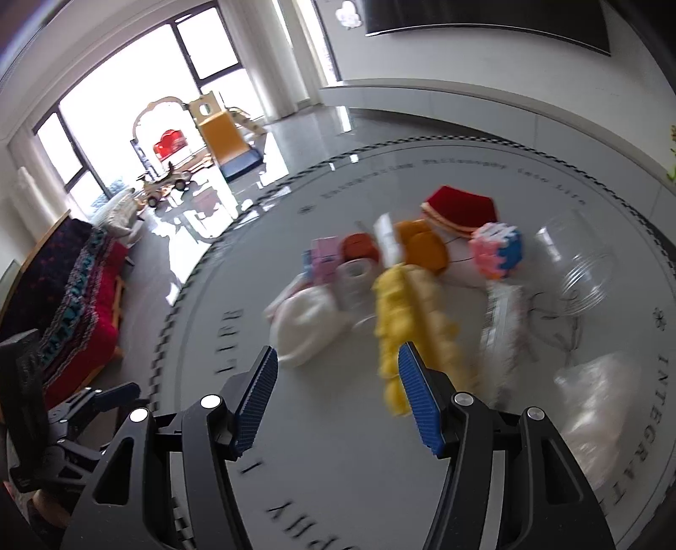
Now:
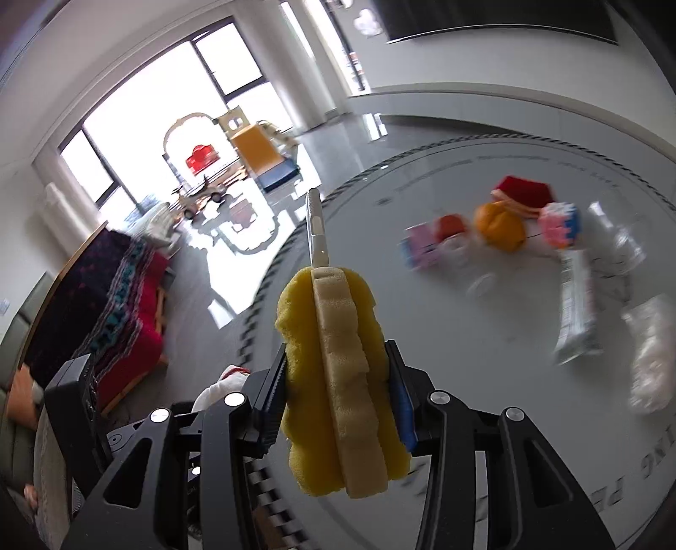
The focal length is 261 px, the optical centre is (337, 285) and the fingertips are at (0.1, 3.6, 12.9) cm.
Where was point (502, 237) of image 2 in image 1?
[417, 263]
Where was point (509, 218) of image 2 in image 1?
[428, 241]
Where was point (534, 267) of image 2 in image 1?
[455, 300]
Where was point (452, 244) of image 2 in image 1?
[352, 269]
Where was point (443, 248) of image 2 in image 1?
[342, 273]
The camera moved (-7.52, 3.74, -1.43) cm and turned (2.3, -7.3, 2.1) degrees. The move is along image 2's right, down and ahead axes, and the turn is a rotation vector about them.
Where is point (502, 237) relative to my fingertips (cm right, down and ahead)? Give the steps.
Match in image 1: (417, 263)
Lens distortion: too large to triangulate
Depth ≈ 22.5 cm
Right of the camera ≈ 17.0 cm
Down from the camera ≈ -4.9 cm
From the fingertips = (right, down, depth) - fingertips = (17.0, -4.9, 22.5) - (0.1, 3.6, 12.9) = (16.9, -8.5, 9.6) cm
Is that point where the fingertips would close? no
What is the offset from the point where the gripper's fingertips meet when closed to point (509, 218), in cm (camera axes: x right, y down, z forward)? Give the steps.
Match in image 1: (428, 241)
Lens distortion: too large to triangulate
Depth ≈ 21.9 cm
Right of the camera ≈ 17.7 cm
Down from the camera ≈ -6.9 cm
From the fingertips = (right, down, depth) - fingertips = (17.7, -6.9, 21.9) - (0.1, 3.6, 12.9) = (17.6, -10.5, 9.0) cm
Is that point where the fingertips would close? no
